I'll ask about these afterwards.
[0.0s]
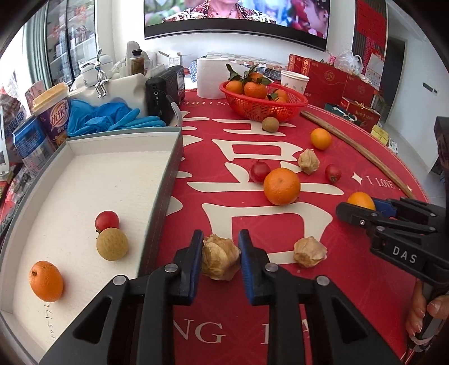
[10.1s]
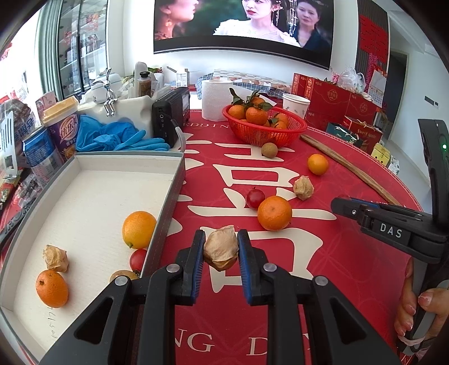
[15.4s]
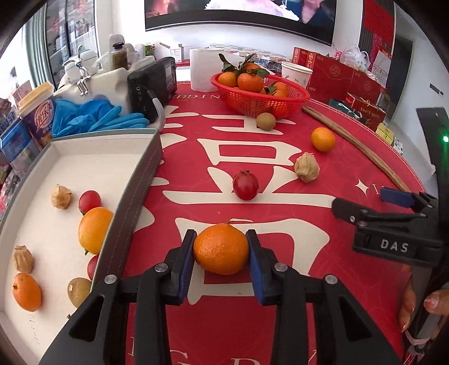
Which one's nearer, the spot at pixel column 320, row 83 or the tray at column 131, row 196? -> The tray at column 131, row 196
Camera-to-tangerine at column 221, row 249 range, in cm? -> 9.4 cm
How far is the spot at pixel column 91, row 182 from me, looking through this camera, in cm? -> 15.8 cm
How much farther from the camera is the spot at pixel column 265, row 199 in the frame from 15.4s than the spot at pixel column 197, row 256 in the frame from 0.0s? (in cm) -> 6.7 cm
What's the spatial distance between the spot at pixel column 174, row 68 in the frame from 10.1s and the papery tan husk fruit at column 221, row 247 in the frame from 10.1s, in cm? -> 197.1 cm
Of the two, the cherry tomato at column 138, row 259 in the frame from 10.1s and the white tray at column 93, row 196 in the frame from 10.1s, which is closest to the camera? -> The cherry tomato
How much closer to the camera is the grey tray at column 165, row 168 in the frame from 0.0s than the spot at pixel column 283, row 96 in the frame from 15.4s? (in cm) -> 10.5 cm
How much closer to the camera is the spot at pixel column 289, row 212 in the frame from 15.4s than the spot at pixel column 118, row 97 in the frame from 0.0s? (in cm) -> 6.5 cm
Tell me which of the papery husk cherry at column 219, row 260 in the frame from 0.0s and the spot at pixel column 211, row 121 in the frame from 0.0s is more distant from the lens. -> The spot at pixel column 211, row 121 in the frame from 0.0s
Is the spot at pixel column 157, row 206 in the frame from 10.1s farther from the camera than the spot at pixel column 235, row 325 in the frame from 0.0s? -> Yep
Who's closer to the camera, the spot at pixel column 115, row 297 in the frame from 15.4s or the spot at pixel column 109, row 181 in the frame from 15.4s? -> The spot at pixel column 115, row 297 in the frame from 15.4s
